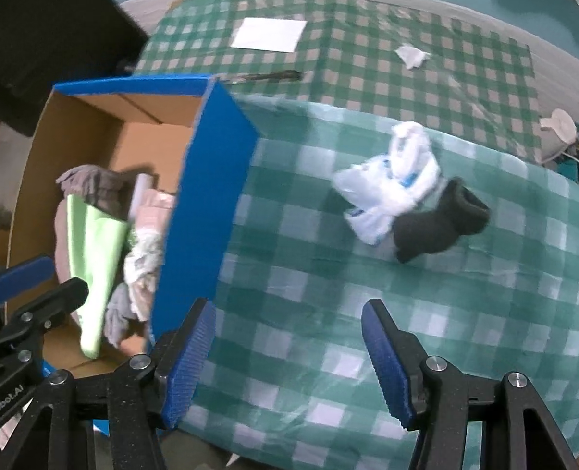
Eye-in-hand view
By my estimate, the spot at pixel (401, 407) is 6.9 centimetres from the camera.
Along the camera's viewing axis, the spot at pixel (282, 134) is 28.1 centimetres out.
distance from the spot at pixel (476, 210) to the spot at pixel (530, 166) is roughly 11.8 centimetres
The real-world distance between the spot at pixel (351, 264) and the spot at pixel (53, 111) is approximately 35.9 centimetres.
Checking the spot at pixel (529, 128) against the spot at pixel (530, 166), the one with less depth is the spot at pixel (530, 166).
From the lens, the spot at pixel (476, 210) is about 20.4 centimetres away.
The estimated depth of the spot at pixel (53, 111) from the camera is 22.9 centimetres.
Seen from the camera, the spot at pixel (351, 264) lies at a depth of 26.1 centimetres.
